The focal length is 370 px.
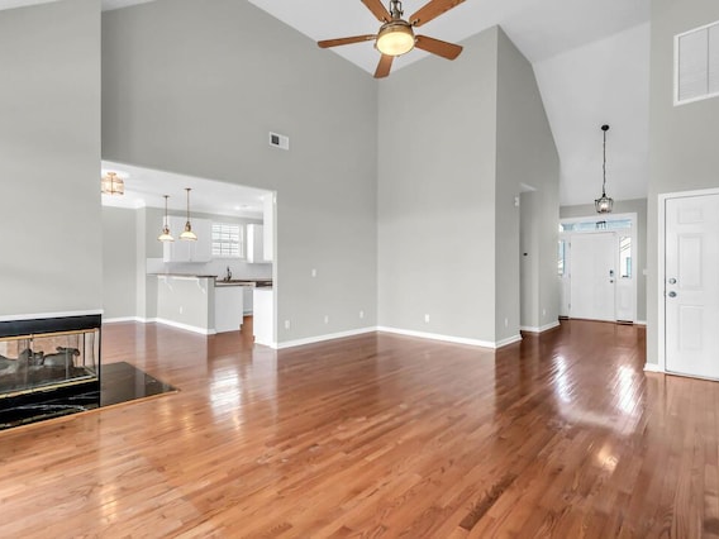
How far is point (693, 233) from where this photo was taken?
4140mm

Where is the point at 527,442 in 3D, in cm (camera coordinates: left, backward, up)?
(-122, -266, -125)

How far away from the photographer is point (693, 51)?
411 centimetres

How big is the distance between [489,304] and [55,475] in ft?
17.1

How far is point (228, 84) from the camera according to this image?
5053 millimetres

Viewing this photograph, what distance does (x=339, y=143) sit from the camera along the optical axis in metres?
6.60

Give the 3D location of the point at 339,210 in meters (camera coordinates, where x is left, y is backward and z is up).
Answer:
(0.35, -6.60, 1.06)

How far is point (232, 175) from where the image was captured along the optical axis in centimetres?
515

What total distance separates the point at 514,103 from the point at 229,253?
7.83m

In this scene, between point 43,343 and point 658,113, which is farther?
point 658,113

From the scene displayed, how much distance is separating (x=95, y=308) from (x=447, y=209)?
16.5 ft

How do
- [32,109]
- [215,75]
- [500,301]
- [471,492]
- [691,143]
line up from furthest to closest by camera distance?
[500,301] → [215,75] → [691,143] → [32,109] → [471,492]

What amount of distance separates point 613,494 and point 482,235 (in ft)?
13.6

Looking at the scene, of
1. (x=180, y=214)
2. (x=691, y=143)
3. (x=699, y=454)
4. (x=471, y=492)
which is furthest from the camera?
(x=180, y=214)

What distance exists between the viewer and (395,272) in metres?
6.96

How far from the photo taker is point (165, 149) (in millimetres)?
4449

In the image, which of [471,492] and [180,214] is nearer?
[471,492]

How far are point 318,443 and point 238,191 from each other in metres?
5.05

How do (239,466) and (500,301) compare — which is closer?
(239,466)

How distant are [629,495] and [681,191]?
3728mm

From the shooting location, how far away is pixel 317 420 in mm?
3052

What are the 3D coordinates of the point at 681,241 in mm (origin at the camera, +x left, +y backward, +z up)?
(-3708, -4218, 330)

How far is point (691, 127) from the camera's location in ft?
13.5
